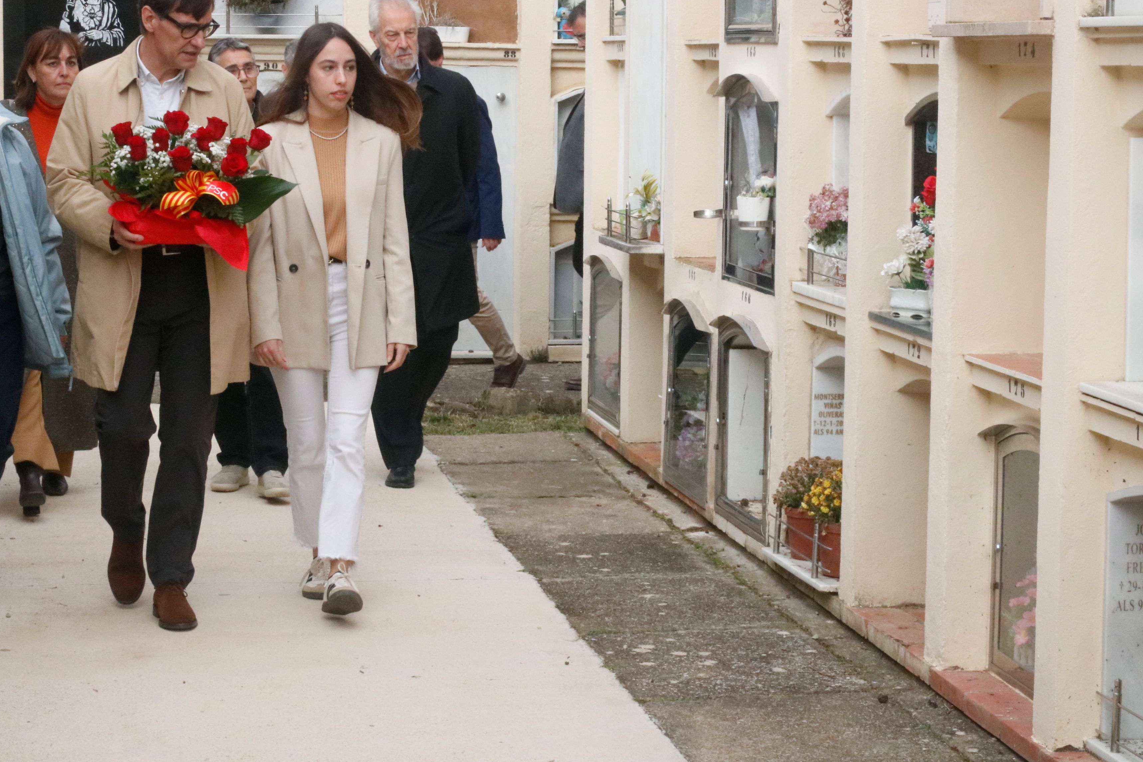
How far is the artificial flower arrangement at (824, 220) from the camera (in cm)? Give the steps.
Endpoints: (827, 183), (825, 248)
Actual size ~ 23.3 cm
Apparent size = sqrt((827 - 825)**2 + (248 - 183)**2) = 65 px
Focal length ~ 1830 px
Distance from the camera = focal length * actual size / apparent size = 1830 * 23.3 / 65 = 656.0 cm
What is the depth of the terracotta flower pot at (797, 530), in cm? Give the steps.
Endpoints: (798, 508), (801, 559)
Actual size ~ 18.7 cm
Apparent size = sqrt((801 - 798)**2 + (559 - 508)**2) = 51 px
Distance from the camera = focal length * actual size / apparent size = 1830 * 18.7 / 51 = 671.0 cm
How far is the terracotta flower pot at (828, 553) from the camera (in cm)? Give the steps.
Endpoints: (828, 523), (828, 577)
Actual size ~ 18.7 cm
Apparent size = 577 - 523 = 54 px
Distance from the camera = focal length * actual size / apparent size = 1830 * 18.7 / 54 = 633.7 cm
